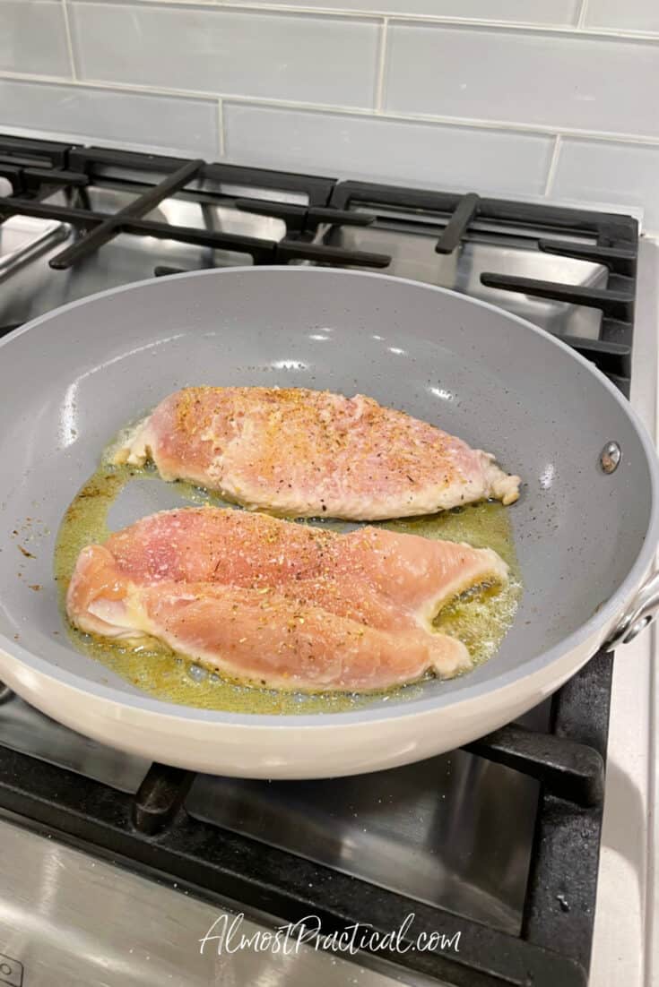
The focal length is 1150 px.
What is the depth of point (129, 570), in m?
0.526
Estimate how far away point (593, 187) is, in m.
0.730
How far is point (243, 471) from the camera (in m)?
0.590
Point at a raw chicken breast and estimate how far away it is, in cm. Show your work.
Position in the image: (280, 596)
Edge pixels: (72, 579), (505, 579)
Size in the image = 505 - 72 = 433 px
Actual size ≈ 19.5 cm
Depth = focal length × actual size / size in the image = 1150 × 19.5 / 433 = 51.8 cm
